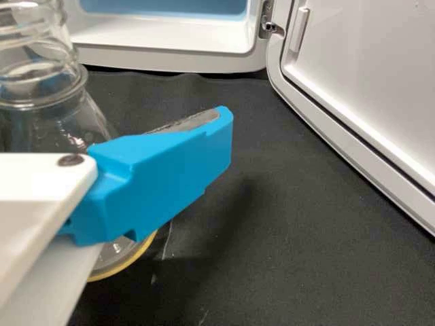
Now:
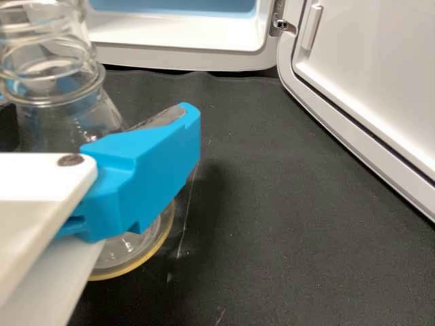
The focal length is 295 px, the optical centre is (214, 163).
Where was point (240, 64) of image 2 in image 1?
[230, 66]
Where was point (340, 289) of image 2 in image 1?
[324, 289]
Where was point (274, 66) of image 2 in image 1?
[264, 68]
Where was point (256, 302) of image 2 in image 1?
[239, 303]
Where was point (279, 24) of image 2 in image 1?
[268, 26]
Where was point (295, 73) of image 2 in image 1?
[284, 75]
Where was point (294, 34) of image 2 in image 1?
[282, 37]
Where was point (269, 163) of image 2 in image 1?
[257, 164]
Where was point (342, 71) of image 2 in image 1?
[328, 73]
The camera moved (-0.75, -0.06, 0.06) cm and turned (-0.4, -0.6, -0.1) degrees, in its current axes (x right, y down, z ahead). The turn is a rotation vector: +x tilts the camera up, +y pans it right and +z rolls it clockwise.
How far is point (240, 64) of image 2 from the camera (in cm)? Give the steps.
In image 1: (230, 66)
Lens distortion: small
Corrected for the turn = (230, 66) rotated by (0.4, 0.6, 0.1) degrees = (233, 64)
Shift in x = 233 - 240 = -7 px, too small to triangulate
Depth ~ 32.4 cm
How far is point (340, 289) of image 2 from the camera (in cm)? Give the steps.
In image 1: (324, 289)
Lens distortion: small
Corrected for the turn = (324, 289) rotated by (0.4, 0.6, 0.1) degrees = (327, 287)
Shift in x = 327 - 340 = -13 px
Pixels from centre = 327 - 214 = 113 px
Depth = (focal length * move right - pixels from centre * move ahead) / shift = (295 * (-0.75) - 113 * 0.06) / (-13) = (-221.25 - 6.78) / (-13) = -228.03 / (-13) = 17.5 cm
